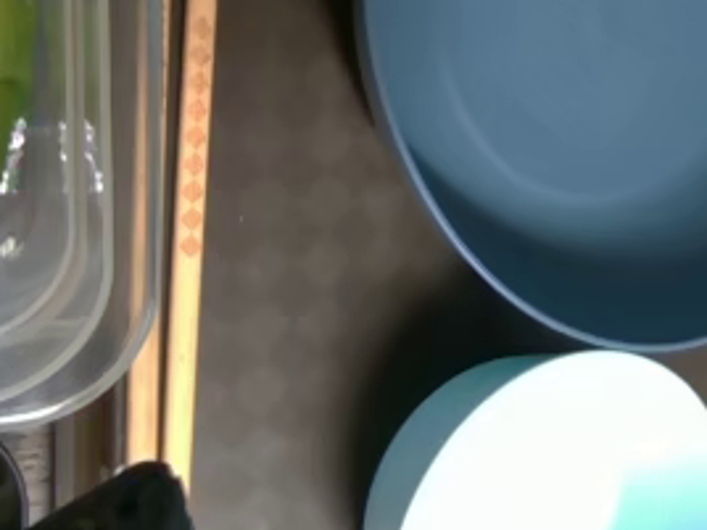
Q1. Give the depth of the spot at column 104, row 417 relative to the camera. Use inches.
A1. Depth: 9.2 in.

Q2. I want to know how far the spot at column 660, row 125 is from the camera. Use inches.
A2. About 11.7 in from the camera.

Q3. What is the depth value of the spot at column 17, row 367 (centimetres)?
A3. I'd estimate 21.8 cm.

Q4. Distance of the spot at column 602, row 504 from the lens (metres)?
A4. It's roughly 0.291 m from the lens.

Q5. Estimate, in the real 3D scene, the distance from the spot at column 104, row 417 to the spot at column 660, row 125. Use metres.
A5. Just about 0.203 m.

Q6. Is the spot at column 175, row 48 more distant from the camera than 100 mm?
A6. yes

